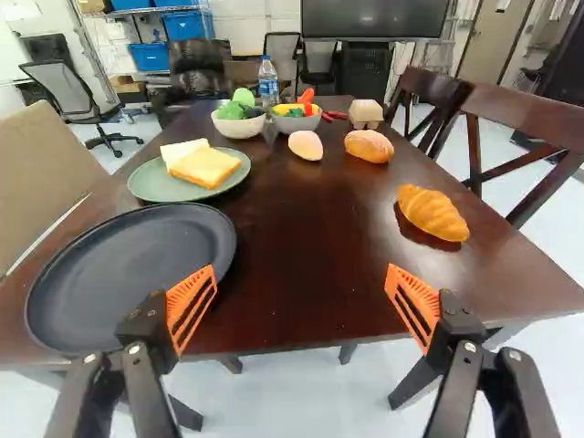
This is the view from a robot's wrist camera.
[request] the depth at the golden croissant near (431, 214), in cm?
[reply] 34.0
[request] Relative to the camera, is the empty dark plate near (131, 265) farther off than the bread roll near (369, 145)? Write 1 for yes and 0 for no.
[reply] 0
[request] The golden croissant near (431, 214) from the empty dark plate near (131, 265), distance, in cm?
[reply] 44.3
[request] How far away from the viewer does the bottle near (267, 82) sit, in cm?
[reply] 65.3
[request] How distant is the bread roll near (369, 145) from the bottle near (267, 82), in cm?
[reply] 37.9
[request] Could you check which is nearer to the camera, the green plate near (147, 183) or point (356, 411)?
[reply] green plate near (147, 183)
